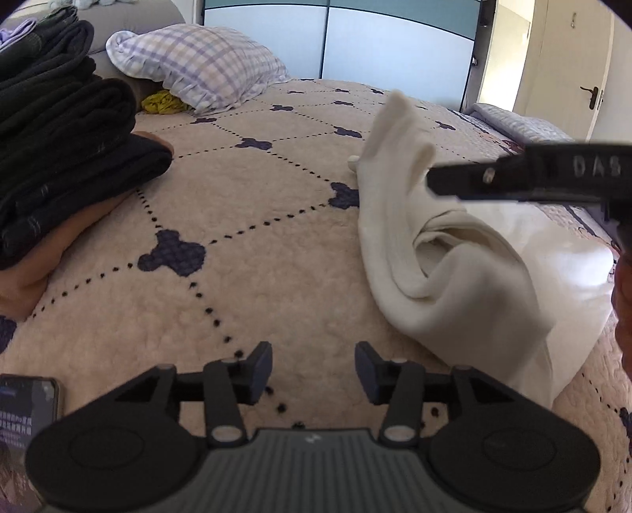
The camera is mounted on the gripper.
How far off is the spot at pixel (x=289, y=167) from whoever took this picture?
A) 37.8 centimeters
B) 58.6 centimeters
A
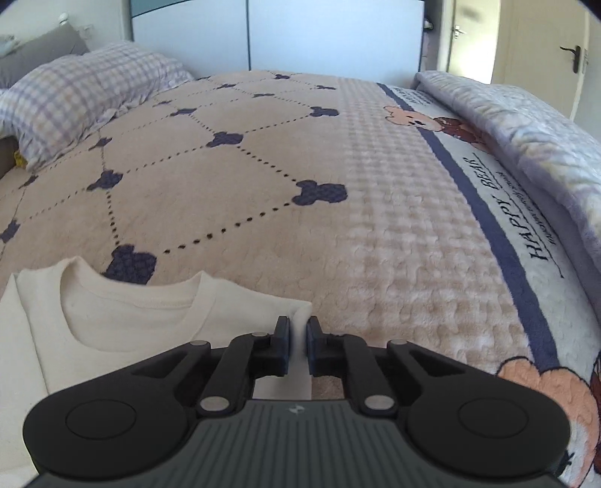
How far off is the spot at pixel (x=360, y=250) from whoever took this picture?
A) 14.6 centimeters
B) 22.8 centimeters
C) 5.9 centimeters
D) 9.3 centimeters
B
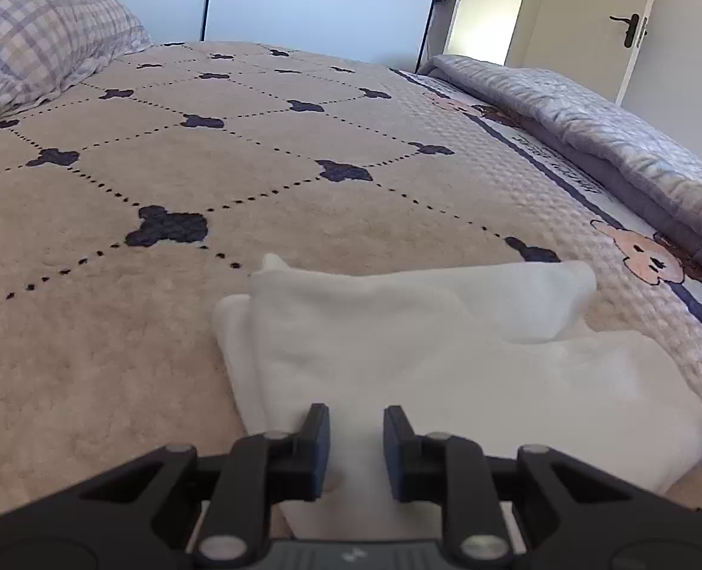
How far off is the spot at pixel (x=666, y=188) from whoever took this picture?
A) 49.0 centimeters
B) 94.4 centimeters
A
